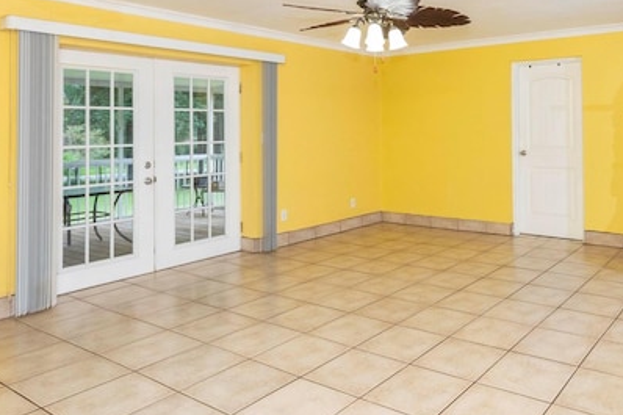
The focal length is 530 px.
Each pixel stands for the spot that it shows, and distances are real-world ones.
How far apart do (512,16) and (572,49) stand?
3.83 ft

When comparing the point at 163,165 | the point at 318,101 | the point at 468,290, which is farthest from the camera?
the point at 318,101

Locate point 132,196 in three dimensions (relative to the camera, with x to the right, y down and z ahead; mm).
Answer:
(-1676, -121, 5353)

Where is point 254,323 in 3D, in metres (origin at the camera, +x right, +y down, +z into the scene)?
(-0.39, 0.82, 3.99)

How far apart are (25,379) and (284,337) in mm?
1456

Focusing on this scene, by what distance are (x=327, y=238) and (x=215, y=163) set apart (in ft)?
5.70

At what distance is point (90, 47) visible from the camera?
15.8ft

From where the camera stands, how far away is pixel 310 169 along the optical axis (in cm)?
672

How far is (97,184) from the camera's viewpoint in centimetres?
509

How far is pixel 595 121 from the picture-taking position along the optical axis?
5.68m

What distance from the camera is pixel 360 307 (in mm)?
4214

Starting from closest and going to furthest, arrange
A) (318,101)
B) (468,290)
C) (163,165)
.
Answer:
(468,290), (163,165), (318,101)

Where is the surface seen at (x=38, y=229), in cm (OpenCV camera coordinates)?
(-207, 15, 444)

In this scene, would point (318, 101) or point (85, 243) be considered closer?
point (85, 243)

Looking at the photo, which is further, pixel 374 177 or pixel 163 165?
pixel 374 177

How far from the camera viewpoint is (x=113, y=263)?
17.3 feet

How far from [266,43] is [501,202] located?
3.50 metres

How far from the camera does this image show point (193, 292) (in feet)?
15.9

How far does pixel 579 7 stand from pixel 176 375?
452 centimetres

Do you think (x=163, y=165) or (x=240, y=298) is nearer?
(x=240, y=298)

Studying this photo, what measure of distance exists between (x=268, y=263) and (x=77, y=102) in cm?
233

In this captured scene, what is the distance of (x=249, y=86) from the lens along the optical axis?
6050 mm

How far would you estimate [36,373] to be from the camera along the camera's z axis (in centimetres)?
338
